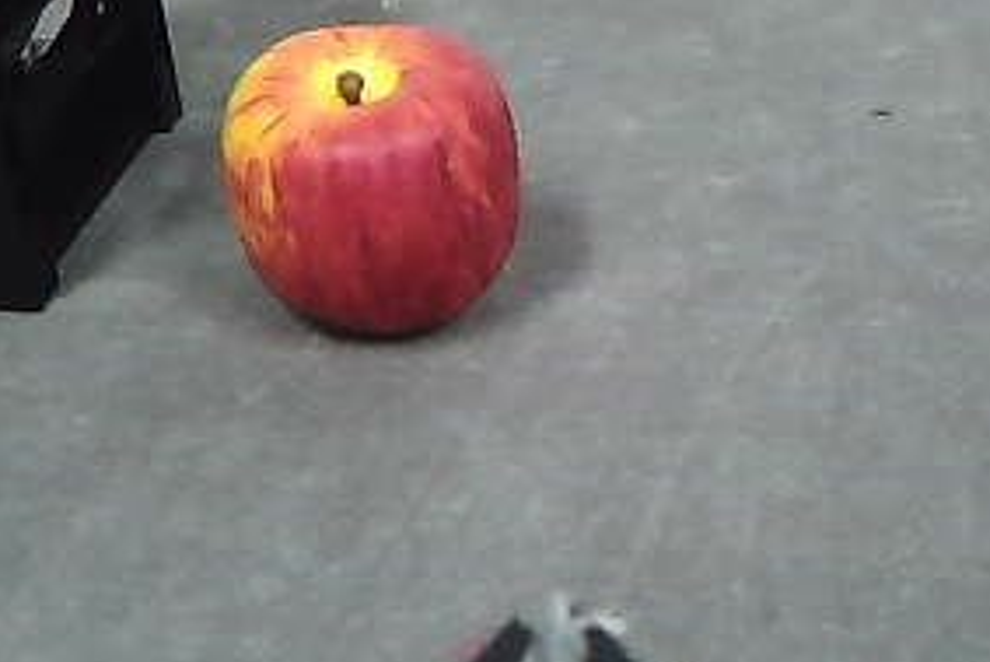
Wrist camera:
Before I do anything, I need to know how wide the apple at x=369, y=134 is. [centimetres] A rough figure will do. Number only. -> 7
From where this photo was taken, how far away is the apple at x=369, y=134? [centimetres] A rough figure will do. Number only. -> 35
